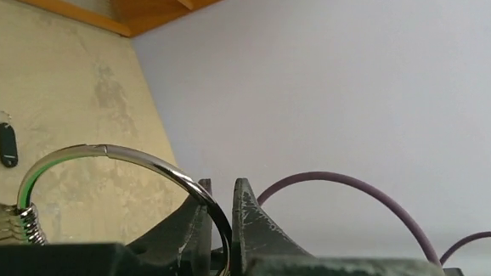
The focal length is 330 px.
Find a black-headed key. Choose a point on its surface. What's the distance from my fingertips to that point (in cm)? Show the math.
Where the fingertips would meet: at (224, 185), depth ~ 14.8 cm
Black-headed key: at (6, 144), depth ~ 33.8 cm
Ahead = object depth - fingertip depth = 33.8 - 14.8 = 19.0 cm
Right of the fingertips ~ -23.7 cm
Down from the fingertips ~ -1.0 cm
Straight-line distance = sqrt(ahead**2 + right**2 + down**2) = sqrt(19.0**2 + (-23.7)**2 + (-1.0)**2) = 30.4 cm
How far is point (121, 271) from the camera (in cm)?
3.3
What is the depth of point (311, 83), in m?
0.668
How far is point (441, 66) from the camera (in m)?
0.625
